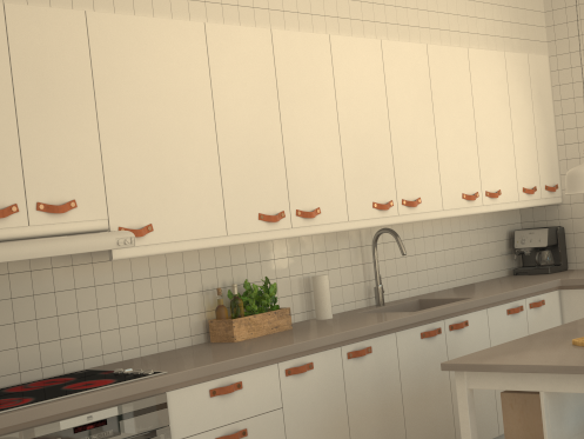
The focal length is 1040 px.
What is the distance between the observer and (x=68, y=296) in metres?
4.33

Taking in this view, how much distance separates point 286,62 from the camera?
192 inches

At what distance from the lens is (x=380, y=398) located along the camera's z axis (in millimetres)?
4837

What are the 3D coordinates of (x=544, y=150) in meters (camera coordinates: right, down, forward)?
(1.61, -0.44, 6.53)

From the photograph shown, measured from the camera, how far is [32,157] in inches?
153

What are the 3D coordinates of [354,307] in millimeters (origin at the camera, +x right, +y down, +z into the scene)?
(336, 475, 5599)

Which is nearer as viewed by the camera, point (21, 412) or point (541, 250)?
point (21, 412)

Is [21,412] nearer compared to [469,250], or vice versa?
[21,412]

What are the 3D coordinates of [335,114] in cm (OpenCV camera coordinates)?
(21, -51, 509)

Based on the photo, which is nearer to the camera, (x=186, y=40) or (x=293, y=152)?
(x=186, y=40)

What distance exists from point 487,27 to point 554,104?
838 mm

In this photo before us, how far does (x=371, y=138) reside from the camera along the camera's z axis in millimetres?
5280

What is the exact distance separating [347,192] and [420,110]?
2.58 feet

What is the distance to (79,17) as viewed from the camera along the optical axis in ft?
13.3

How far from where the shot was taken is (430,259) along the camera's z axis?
613 centimetres

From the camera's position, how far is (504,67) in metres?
6.25

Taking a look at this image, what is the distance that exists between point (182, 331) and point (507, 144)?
2499 millimetres

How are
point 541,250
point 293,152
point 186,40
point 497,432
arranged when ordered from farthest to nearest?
point 541,250, point 497,432, point 293,152, point 186,40

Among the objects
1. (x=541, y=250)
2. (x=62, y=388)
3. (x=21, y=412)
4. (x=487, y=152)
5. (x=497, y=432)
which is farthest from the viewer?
(x=541, y=250)

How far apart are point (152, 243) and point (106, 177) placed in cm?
33

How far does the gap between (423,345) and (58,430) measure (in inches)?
82.2

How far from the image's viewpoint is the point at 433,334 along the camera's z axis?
16.8 ft

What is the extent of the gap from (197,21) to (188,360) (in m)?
1.43
